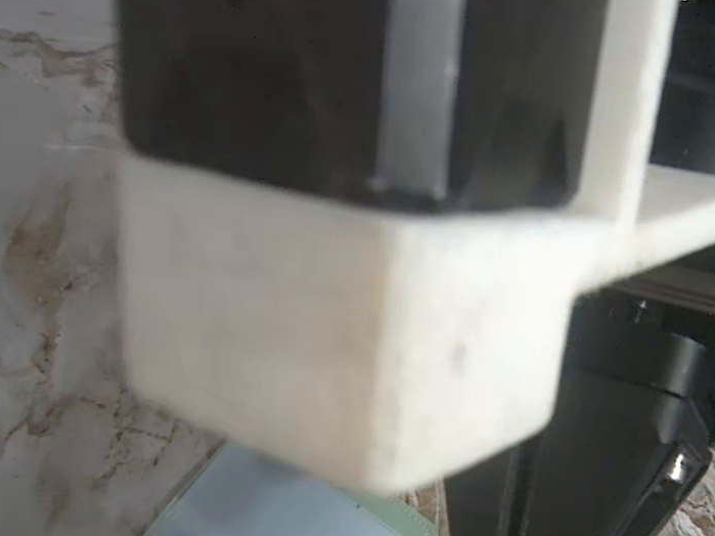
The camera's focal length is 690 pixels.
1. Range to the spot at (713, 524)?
I'd estimate 34.5 cm.
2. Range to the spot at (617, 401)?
I'd estimate 10.5 cm.
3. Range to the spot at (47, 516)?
I'd estimate 31.0 cm.
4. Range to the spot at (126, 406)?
I'd estimate 33.9 cm.
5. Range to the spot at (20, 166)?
I'd estimate 40.0 cm.
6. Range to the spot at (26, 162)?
I'd estimate 40.1 cm.
